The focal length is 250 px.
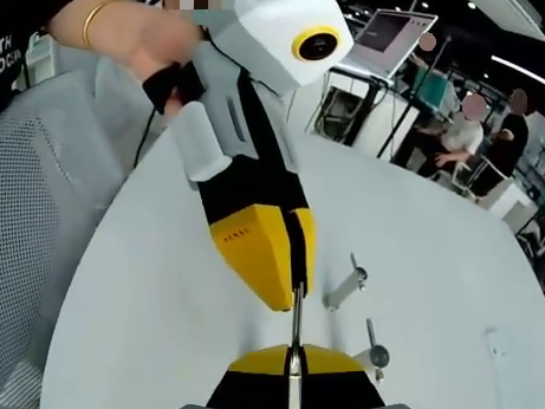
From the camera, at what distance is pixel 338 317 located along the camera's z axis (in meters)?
0.234

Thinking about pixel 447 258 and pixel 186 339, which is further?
pixel 447 258

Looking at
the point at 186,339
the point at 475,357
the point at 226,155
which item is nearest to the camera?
the point at 226,155

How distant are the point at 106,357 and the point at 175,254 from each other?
0.125 m

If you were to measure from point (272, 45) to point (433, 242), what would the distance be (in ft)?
1.420

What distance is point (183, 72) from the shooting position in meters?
0.101

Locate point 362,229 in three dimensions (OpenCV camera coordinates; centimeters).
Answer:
(13.2, 3.5, 35.1)

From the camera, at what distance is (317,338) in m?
0.211

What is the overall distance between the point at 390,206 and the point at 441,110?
1.597 m

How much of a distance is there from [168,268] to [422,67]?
81.20 inches

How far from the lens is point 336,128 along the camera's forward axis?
2.521 meters

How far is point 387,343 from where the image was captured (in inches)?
8.74

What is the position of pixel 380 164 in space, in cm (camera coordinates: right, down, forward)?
(25.3, -9.9, 55.5)

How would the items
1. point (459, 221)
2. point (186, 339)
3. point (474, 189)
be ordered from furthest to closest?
point (474, 189)
point (459, 221)
point (186, 339)

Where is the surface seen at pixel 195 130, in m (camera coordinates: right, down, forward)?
(-0.031, -0.031, 0.097)

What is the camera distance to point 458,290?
0.319 metres

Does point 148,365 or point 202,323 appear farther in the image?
point 202,323

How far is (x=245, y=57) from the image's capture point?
0.390 feet

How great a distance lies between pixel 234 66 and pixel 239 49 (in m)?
0.012

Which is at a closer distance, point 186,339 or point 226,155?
point 226,155

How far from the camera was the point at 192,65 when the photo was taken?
3.88 inches

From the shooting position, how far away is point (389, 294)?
0.900ft

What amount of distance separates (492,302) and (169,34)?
60.7 centimetres
